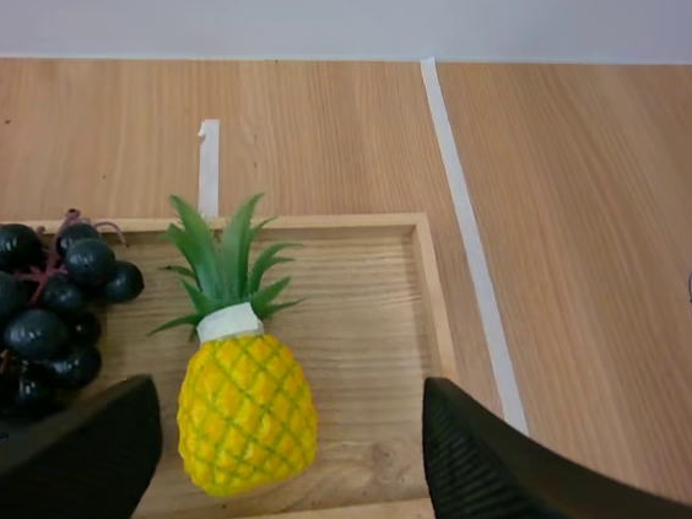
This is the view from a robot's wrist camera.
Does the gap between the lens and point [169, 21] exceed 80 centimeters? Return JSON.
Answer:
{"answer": false}
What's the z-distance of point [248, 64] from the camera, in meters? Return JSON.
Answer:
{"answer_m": 0.356}
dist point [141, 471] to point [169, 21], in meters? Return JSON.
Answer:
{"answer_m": 0.315}
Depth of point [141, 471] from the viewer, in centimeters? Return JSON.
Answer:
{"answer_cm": 10.4}
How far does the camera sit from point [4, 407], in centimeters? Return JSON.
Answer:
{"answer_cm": 19.2}
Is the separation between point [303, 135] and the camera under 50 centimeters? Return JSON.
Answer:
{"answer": true}
